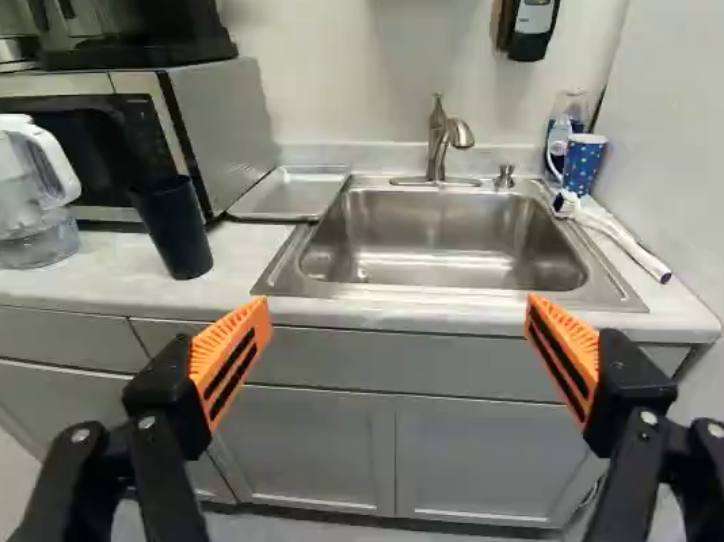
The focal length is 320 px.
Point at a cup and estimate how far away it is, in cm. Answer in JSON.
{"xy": [175, 229], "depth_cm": 47.9}
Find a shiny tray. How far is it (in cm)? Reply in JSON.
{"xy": [290, 194], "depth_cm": 78.6}
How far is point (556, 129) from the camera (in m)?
0.791
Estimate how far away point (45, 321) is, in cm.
52.2
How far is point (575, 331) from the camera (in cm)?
14.0
